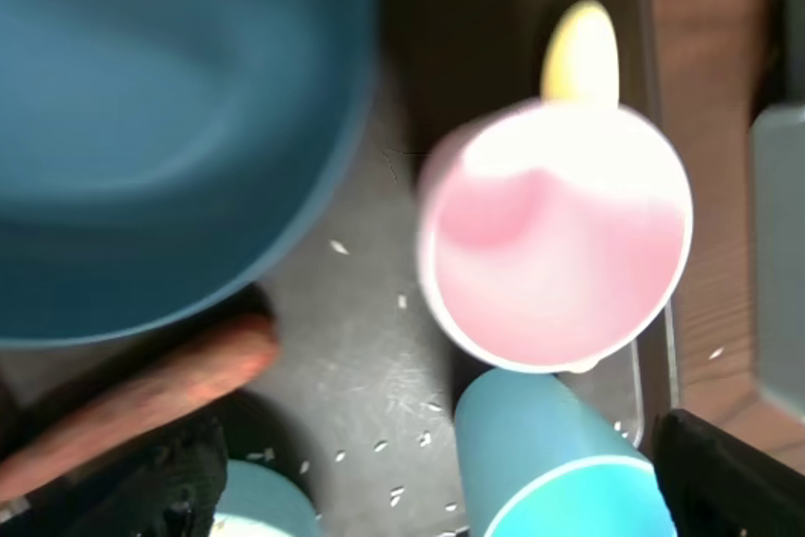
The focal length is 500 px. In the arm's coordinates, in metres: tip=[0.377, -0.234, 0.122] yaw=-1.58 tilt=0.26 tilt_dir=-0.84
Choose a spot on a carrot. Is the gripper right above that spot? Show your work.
Carrot: pixel (209, 368)
Spot straight below the gripper: (377, 262)
Error right in the image ≈ -0.067 m
Error up in the image ≈ -0.033 m
Image right, in the arm's axes = (cos(yaw), sin(yaw)) = (cos(-1.58), sin(-1.58)) = (-0.009, -1.000)
Image up, in the arm's axes = (-sin(yaw), cos(yaw)) = (1.000, -0.009)
Move = error right * image right + error up * image up = -0.067 * (-0.009, -1.000) + (-0.033) * (1.000, -0.009) = (-0.032, 0.067) m
Goal = tip + move = (0.377, -0.234) + (-0.032, 0.067) = (0.345, -0.167) m
Length of the move = sqrt((-0.032)^2 + 0.067^2) = 0.074 m
Lined up (within 0.02 m)? 0.074 >= 0.02, so no
